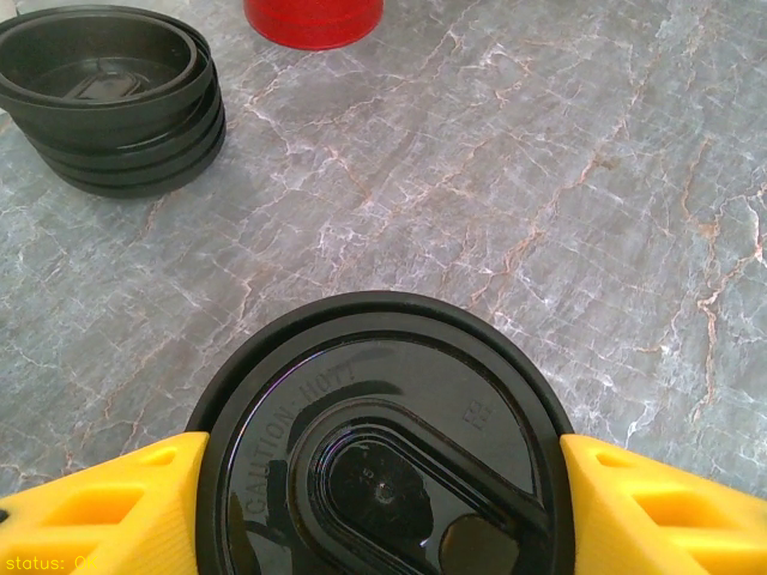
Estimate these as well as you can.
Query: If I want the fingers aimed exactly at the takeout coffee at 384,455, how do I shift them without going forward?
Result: 0 mm to the right and 4 mm up to line up with the takeout coffee at 384,455.
